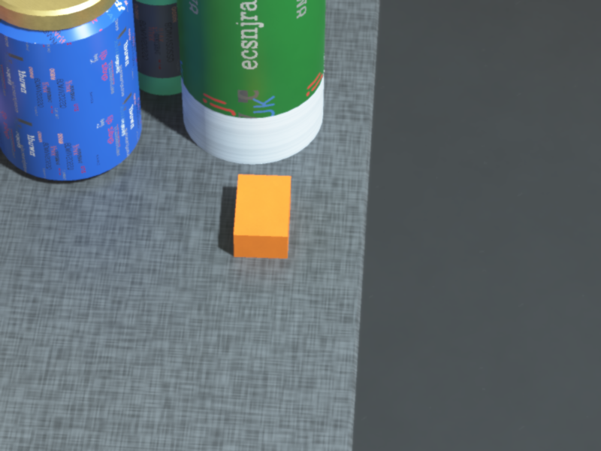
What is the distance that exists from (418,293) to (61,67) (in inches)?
36.97

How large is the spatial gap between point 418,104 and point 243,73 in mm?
1053

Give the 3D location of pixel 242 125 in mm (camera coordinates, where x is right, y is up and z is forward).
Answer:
(-35, 60, 1168)

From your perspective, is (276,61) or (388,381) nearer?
(276,61)

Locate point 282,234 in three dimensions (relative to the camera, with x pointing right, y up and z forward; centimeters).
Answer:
(-1.1, -0.5, 112.9)

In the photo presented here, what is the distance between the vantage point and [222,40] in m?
1.119

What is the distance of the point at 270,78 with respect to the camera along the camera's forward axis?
3.742 feet

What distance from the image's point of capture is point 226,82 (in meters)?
1.144

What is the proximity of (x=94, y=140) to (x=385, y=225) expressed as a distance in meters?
0.926

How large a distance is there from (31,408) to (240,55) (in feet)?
0.773

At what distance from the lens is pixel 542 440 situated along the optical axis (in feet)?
6.148

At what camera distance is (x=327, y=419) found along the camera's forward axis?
1.067m

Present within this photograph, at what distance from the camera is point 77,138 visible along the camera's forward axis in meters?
1.150

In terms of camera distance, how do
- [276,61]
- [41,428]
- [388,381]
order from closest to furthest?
1. [41,428]
2. [276,61]
3. [388,381]

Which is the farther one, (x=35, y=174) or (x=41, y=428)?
(x=35, y=174)

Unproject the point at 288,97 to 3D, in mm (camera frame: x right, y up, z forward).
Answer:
(-7, 76, 1158)

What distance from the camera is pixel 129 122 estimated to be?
1.173 m

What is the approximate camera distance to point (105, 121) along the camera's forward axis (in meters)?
1.150

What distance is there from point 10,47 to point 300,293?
217 mm

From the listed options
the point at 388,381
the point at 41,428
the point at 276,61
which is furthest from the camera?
the point at 388,381

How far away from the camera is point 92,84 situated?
3.683 feet

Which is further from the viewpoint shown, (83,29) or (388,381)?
(388,381)

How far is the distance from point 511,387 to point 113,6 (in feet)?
3.001
